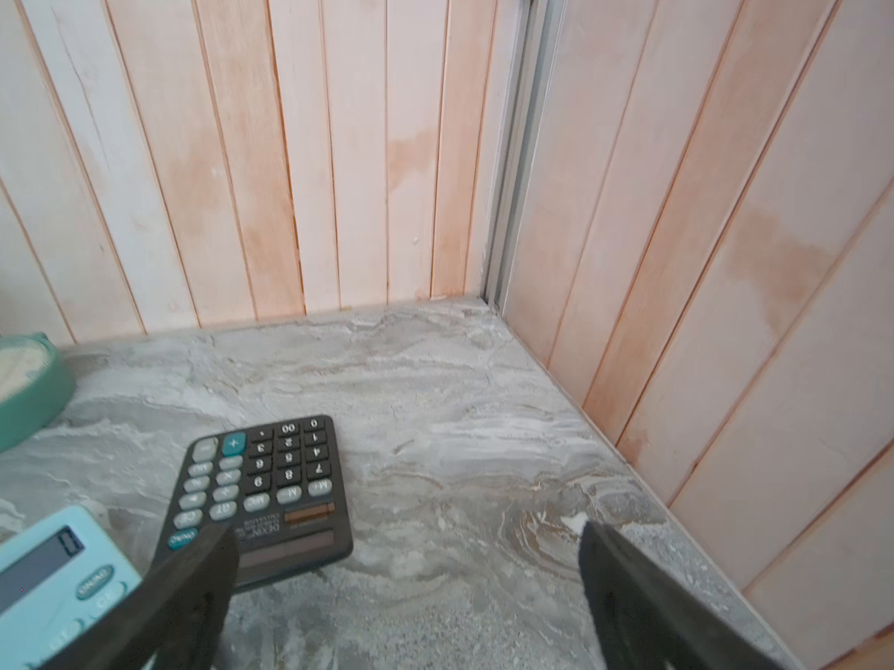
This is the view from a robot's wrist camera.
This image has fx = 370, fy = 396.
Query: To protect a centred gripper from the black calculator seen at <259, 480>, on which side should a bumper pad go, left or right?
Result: Left
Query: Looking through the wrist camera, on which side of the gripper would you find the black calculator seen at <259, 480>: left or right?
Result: Left
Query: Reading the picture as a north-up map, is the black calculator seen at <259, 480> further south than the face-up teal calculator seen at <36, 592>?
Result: No
